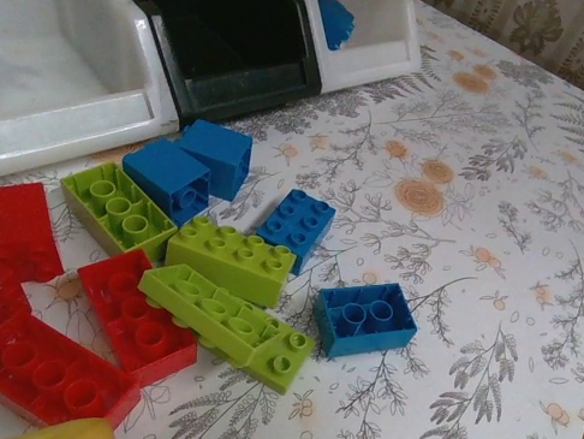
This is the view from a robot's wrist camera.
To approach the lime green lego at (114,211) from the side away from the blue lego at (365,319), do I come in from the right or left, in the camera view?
Left.
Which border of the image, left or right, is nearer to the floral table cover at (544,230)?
Right.
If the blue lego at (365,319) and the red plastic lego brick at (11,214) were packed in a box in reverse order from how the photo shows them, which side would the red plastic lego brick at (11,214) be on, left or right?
Right.
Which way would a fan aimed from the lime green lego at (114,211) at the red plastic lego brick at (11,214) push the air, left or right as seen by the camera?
Left.
